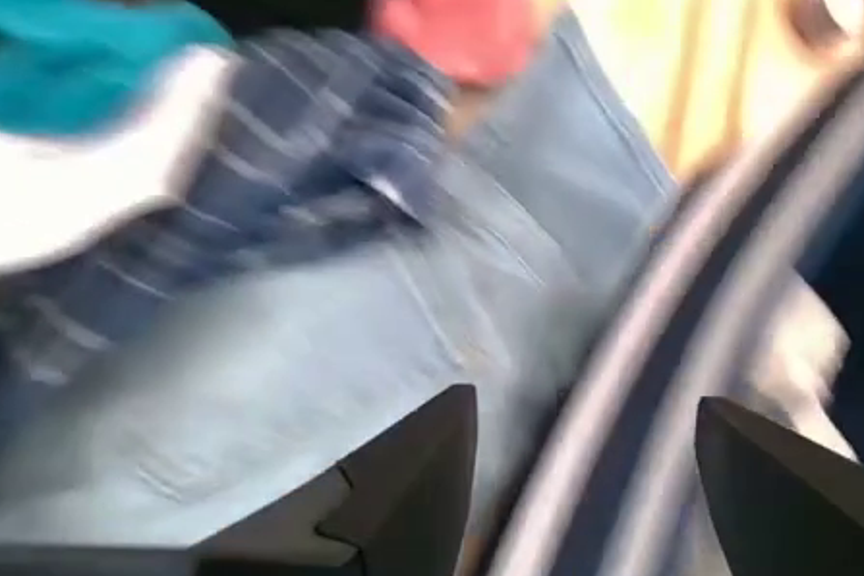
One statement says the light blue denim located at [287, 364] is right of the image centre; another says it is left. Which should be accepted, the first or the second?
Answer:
The second
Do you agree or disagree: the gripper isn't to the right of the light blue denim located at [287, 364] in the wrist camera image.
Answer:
Disagree
